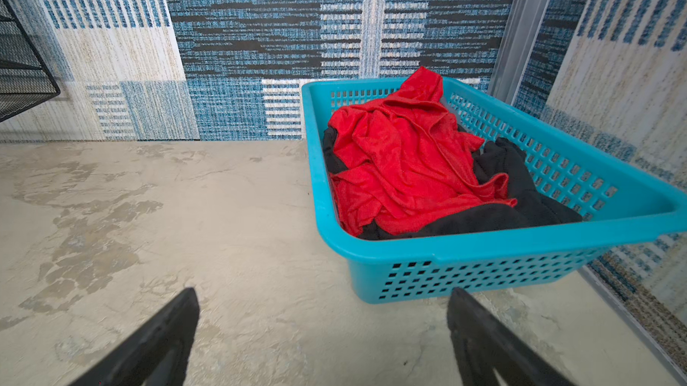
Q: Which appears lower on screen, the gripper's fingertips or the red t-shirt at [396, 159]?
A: The gripper's fingertips
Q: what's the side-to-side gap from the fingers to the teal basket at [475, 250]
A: 8.7 cm to the right
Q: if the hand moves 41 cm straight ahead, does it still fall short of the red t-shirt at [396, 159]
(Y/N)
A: N
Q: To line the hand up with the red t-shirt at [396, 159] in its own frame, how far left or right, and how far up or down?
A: 7.8 cm to the right, then 2.7 cm down
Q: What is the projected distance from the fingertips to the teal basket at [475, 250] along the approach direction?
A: Approx. 4.4 cm
